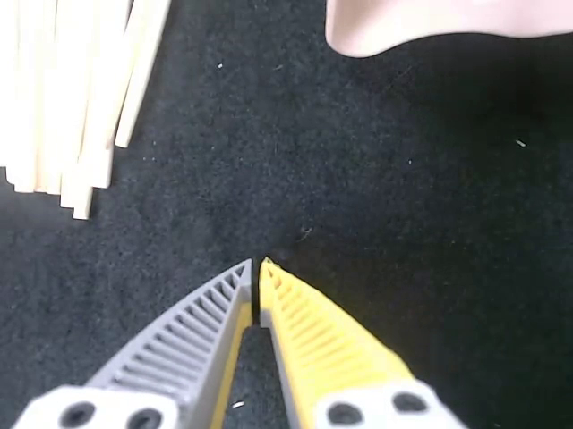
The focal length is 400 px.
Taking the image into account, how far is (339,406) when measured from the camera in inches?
3.00

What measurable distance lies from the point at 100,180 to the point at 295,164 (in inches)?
3.24

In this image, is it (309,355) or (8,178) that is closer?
(309,355)

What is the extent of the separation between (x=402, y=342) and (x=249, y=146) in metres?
0.09

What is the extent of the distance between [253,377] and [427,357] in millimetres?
65

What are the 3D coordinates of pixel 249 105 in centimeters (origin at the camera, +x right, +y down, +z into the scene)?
(-1.5, -4.4, 16.3)

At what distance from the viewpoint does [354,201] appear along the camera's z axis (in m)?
0.15

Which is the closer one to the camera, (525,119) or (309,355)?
(309,355)

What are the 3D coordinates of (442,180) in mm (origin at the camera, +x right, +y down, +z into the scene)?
(57, -12, 148)

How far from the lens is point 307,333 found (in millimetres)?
101

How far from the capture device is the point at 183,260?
0.532ft

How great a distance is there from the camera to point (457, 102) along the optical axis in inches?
5.89

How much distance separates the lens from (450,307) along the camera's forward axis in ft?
0.48

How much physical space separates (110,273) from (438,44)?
0.16 meters

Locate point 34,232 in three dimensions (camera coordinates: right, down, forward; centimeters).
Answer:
(-10.7, 0.8, 17.3)

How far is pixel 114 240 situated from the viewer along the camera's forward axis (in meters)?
0.17

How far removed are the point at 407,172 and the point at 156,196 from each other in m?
0.10

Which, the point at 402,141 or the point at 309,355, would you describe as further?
the point at 402,141

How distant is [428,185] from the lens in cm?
14.9

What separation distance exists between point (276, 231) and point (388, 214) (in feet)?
0.14

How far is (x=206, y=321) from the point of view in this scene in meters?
0.10
